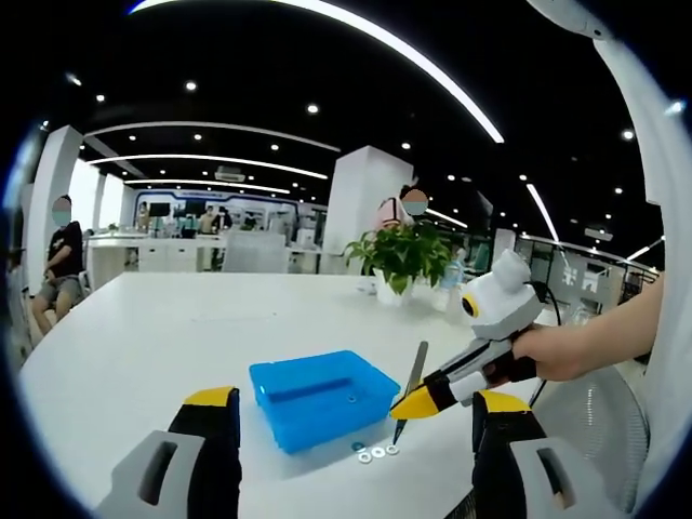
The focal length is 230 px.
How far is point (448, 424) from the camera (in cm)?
26.5
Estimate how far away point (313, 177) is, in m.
4.752
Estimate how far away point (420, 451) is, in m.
0.216
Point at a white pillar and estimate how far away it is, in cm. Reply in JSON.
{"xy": [369, 175], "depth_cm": 307.7}
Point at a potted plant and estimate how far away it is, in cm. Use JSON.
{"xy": [404, 253], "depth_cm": 72.0}
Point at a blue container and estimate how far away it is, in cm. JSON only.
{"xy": [318, 399], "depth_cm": 29.4}
